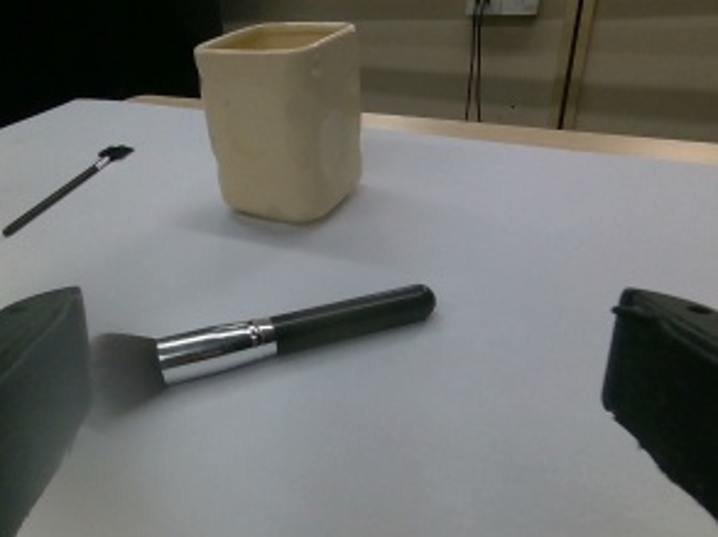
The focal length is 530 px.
Operator: Hey, how wide's the cream square cup?
Robot: Around 9.6 cm
Operator: I'd like to know the width of the metal ferrule at [209, 349].
Robot: Around 1.8 cm
Operator: Next: the metal ferrule at [209, 349] or the cream square cup, which is closer to the camera?
Robot: The metal ferrule
Operator: How long is the metal ferrule at [209, 349] in reality?
Robot: Around 4.9 cm
